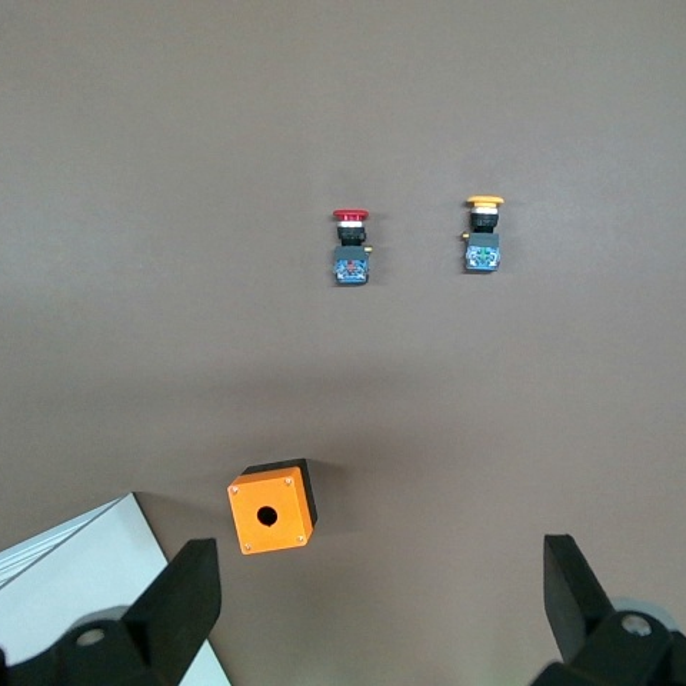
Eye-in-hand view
1. Distance of the red-capped button @ (346, 215) from the lens?
around 22.9 inches
2. Distance of the orange box @ (273, 506) from the lens?
around 23.0 inches
3. Does the orange box @ (273, 506) stretch wider than 2 inches? Write 1 for yes and 0 for no.
1
